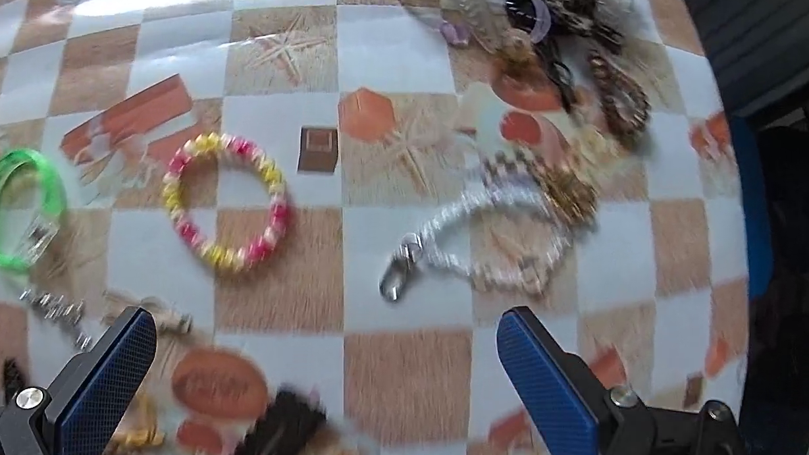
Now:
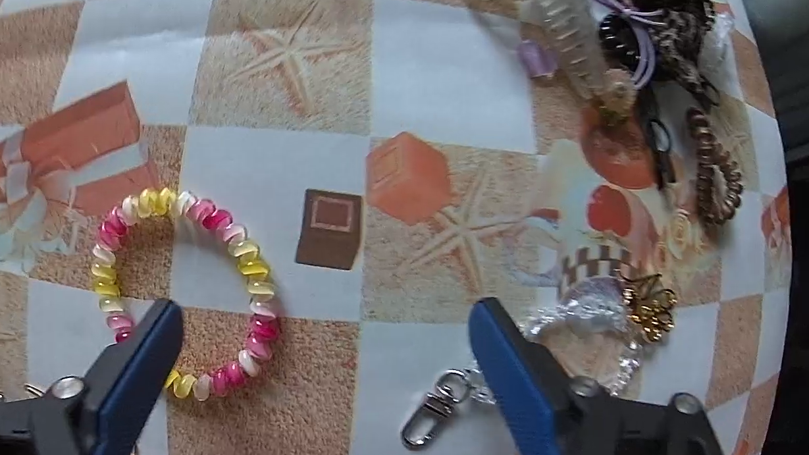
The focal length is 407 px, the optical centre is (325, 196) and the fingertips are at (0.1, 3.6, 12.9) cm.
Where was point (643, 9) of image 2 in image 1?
out of view
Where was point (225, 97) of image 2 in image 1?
[246, 78]
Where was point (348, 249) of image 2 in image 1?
[331, 161]
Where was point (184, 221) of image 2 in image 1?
[224, 153]
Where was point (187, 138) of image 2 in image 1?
[223, 104]
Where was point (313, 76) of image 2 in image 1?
[301, 60]
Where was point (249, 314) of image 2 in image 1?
[269, 207]
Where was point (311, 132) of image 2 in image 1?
[302, 93]
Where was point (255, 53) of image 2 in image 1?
[263, 50]
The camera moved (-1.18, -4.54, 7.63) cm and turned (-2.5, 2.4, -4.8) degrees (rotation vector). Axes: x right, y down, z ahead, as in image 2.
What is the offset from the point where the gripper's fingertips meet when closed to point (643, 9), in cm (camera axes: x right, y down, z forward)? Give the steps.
Match in image 1: out of view, so can't triangulate
Depth by eye ≈ 13.8 cm
Right of the camera ≈ 15.7 cm
Down from the camera ≈ -9.2 cm
Offset = (right, down, depth) − fingertips = (15.7, -9.2, 13.8) − (0.1, 3.6, 12.9) = (15.6, -12.8, 0.9) cm
Would the fingertips close on that exact spot? no
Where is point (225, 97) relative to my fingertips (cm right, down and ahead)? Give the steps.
Match in image 1: (246, 78)
Lens distortion: too large to triangulate
Depth by eye ≈ 14.3 cm
Right of the camera ≈ -3.7 cm
Down from the camera ≈ -3.6 cm
Offset = (right, down, depth) − fingertips = (-3.7, -3.6, 14.3) − (0.1, 3.6, 12.9) = (-3.8, -7.2, 1.4) cm
Would the fingertips close on that exact spot? no
